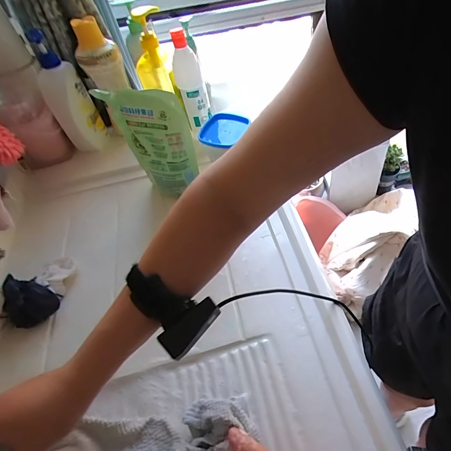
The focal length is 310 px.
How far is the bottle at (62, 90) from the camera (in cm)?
65.5
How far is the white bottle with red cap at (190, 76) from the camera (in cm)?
66.3
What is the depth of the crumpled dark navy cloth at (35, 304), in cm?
48.0
